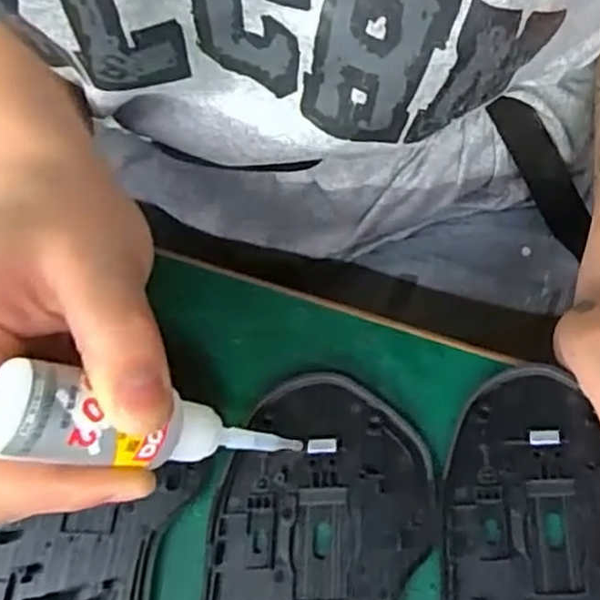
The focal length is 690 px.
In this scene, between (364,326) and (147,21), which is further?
(364,326)

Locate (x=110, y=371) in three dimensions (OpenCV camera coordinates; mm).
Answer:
(-47, 17, 193)

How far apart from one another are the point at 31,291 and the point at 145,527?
0.094 meters

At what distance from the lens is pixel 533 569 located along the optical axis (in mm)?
226

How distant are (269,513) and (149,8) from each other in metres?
0.171

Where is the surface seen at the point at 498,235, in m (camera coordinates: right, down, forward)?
(0.119, -0.039, 0.394)

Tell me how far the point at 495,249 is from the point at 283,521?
0.216 metres

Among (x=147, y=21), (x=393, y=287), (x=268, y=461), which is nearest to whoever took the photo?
(x=147, y=21)

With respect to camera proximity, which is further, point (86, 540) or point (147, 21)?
point (86, 540)

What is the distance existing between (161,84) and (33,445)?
0.445ft

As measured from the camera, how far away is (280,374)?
0.877 ft

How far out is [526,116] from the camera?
0.339 meters

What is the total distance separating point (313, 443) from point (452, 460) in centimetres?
4.9

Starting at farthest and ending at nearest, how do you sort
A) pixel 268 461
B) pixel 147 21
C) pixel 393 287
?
1. pixel 393 287
2. pixel 268 461
3. pixel 147 21

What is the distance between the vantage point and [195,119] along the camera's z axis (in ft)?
0.943

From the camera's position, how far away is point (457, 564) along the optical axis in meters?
0.231

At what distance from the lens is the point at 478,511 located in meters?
0.234

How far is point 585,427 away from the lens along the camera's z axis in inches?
9.22

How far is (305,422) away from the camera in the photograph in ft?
0.843

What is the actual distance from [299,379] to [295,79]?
0.359 ft

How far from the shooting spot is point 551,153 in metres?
0.347

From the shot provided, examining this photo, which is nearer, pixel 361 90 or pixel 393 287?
pixel 361 90

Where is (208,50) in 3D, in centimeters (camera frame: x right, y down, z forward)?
(-3.2, -9.0, 24.7)
